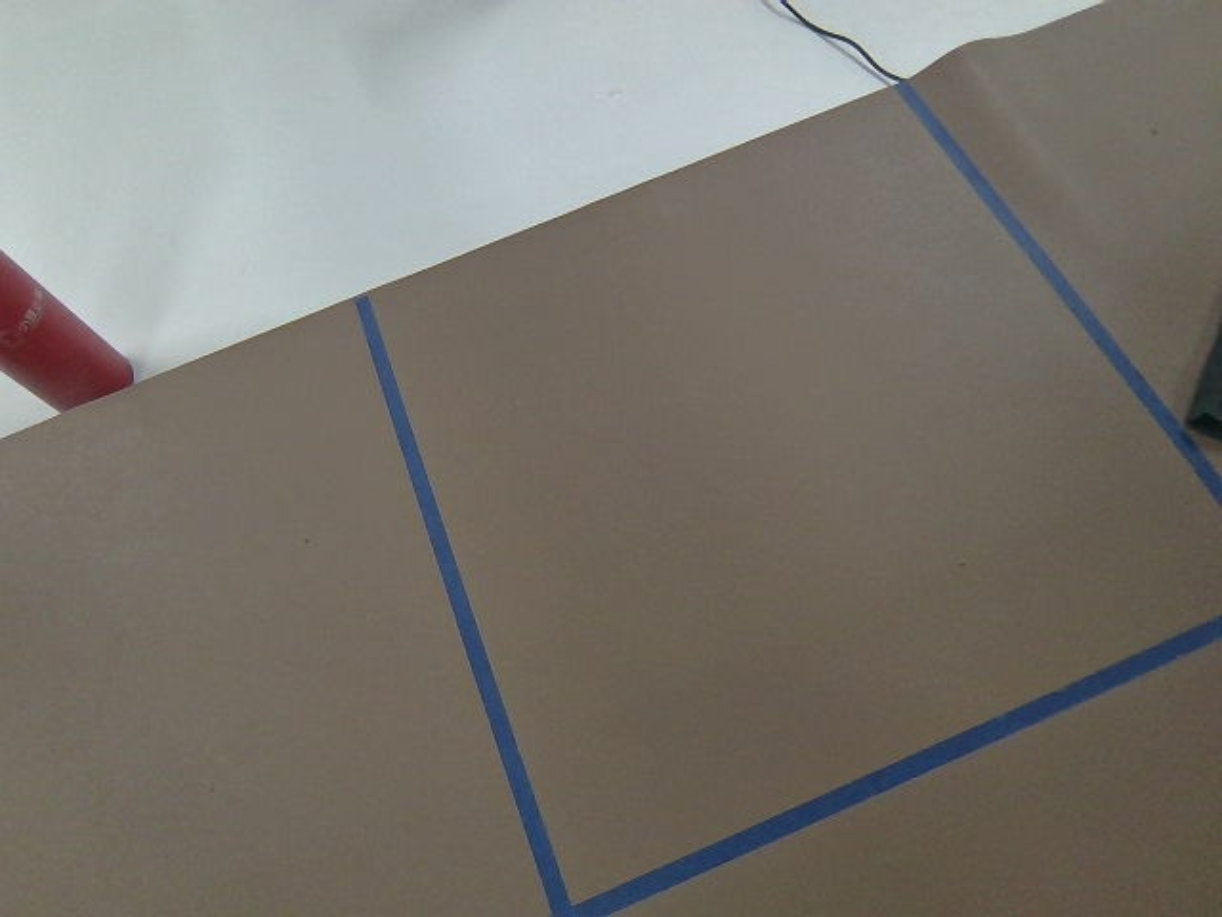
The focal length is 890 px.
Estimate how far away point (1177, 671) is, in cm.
44.1
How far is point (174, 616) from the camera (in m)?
0.518
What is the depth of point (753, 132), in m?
0.747
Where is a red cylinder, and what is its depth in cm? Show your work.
Pixel: (52, 352)
Edge pixels: (13, 378), (71, 311)
Size in pixels = √((71 − 13)² + (378 − 311)²) = 89 px
Real size ≈ 6.1 cm
Depth = focal length × real size / size in pixels = 890 × 6.1 / 89 = 61.0 cm
